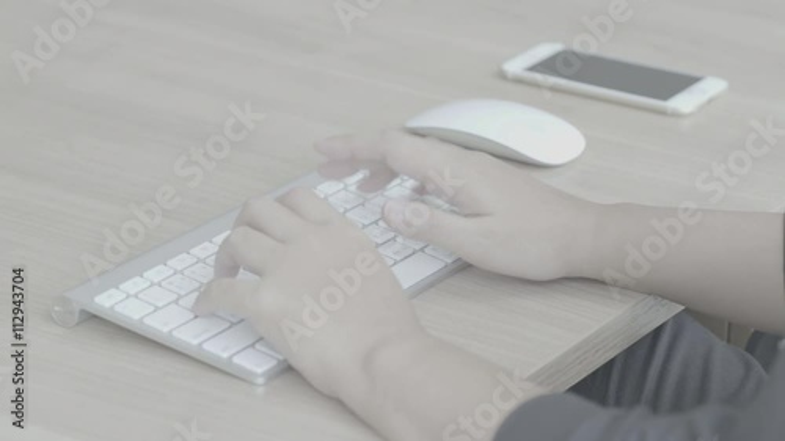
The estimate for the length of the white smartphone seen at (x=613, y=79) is 13.6cm.
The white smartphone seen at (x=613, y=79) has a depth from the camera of 155.3cm.
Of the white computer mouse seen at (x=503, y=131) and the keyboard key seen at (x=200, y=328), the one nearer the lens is the keyboard key.
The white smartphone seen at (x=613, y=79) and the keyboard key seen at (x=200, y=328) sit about 41.7cm from each other.
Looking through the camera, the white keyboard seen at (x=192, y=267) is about 130.0cm away.
